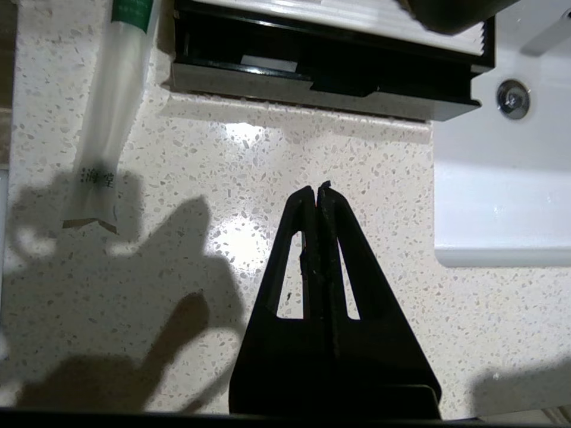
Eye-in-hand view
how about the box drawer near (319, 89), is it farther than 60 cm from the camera No.
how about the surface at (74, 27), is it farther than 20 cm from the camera Yes.
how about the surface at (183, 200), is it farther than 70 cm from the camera No.
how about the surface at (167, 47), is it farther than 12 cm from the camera Yes.
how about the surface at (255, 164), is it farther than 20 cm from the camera Yes.
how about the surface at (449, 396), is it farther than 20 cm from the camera Yes.
